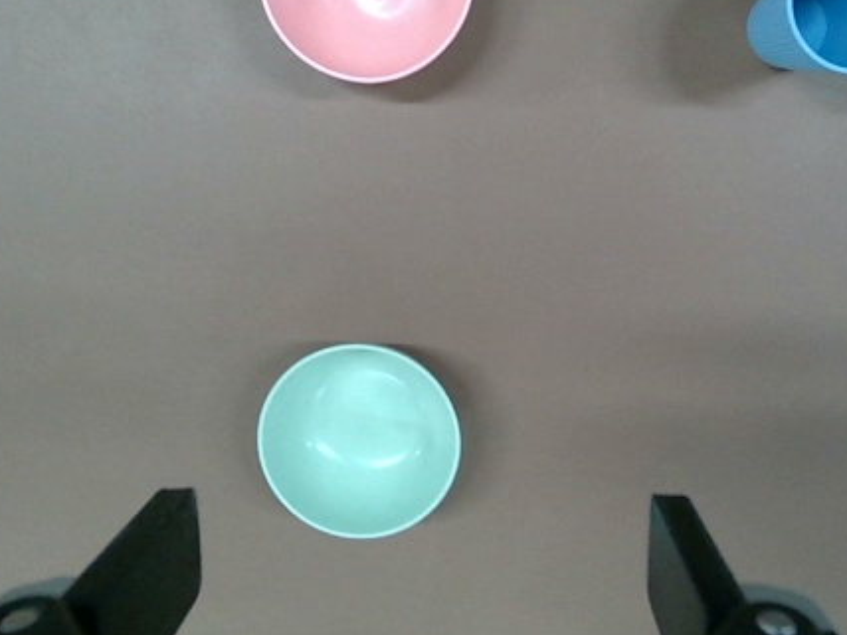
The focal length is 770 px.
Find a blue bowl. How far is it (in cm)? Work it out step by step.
Pixel: (355, 428)
Opposite edges: (258, 441), (460, 441)
Apparent span = 460 - 258 = 202 px
Real span ~ 13.8 cm
Distance = focal length * real span / apparent span = 770 * 13.8 / 202 = 52.6 cm
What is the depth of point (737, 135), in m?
0.53
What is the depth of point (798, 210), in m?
0.54
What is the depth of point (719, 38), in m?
0.53
